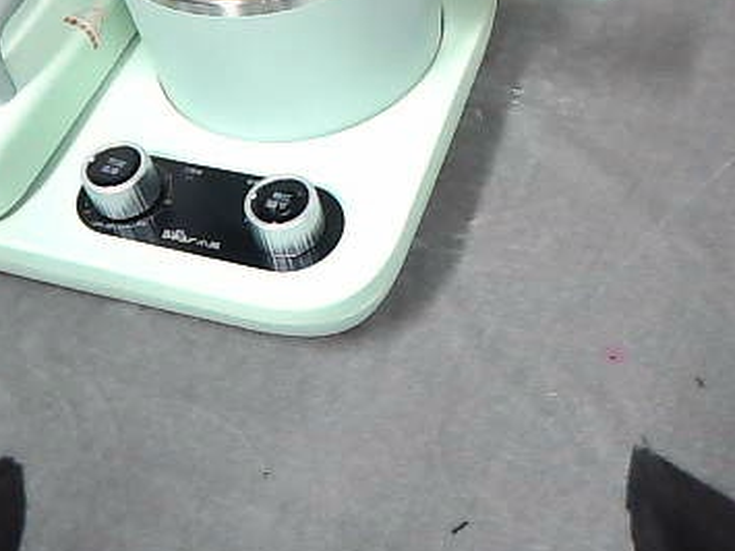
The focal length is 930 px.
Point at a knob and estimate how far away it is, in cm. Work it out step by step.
Pixel: (123, 181)
Edges: (88, 198), (155, 165)
Apparent span = sqrt((155 - 88)**2 + (198 - 165)**2) = 75 px
Actual span ~ 3.4 cm
Depth = focal length * actual span / apparent span = 930 * 3.4 / 75 = 42.2 cm
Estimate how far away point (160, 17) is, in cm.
41.4
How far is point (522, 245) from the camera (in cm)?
46.3
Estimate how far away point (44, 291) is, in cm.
49.5
